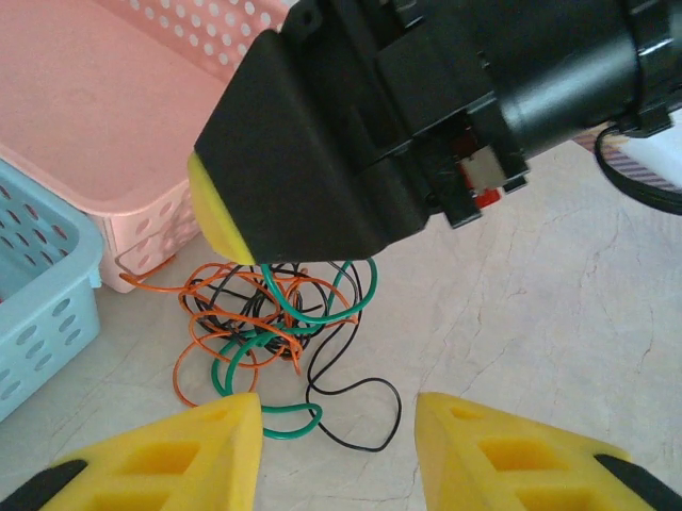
If the blue basket at 50,245 were pushed to the left in the image, would it end up nearer the photo's centre?
No
Which way, left or right, should the blue basket at 50,245 be pushed, as seen from the camera, to bring it to the middle of the picture?
Right
